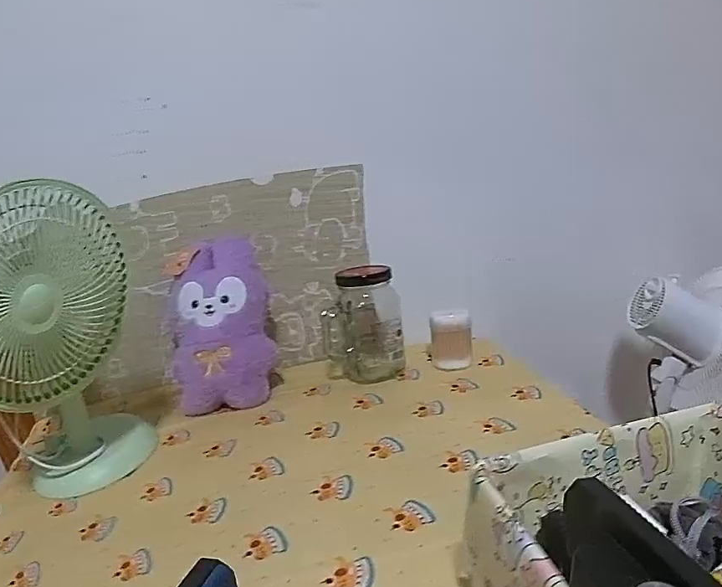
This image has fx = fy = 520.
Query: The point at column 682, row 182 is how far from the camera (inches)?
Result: 32.9
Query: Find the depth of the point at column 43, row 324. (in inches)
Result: 16.0
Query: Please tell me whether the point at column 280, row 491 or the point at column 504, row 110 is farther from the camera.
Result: point at column 504, row 110
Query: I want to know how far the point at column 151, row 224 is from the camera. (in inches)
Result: 26.7
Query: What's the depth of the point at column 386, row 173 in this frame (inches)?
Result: 29.0
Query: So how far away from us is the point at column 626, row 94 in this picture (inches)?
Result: 30.7
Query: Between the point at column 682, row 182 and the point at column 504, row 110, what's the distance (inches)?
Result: 15.5
